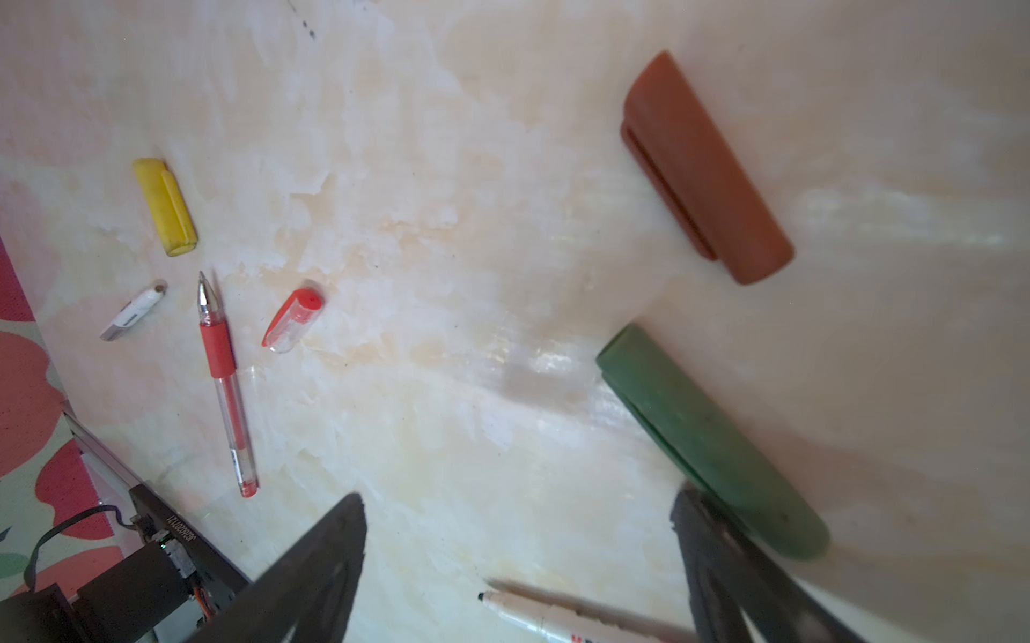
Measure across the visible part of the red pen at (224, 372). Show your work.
Actual span ≈ 13.4 cm
Opposite edges: (200, 273), (254, 494)
Span in pixels = √((254 - 200)² + (494 - 273)²) = 228 px
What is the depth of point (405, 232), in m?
0.117
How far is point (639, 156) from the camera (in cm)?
7.6
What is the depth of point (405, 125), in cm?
10.6
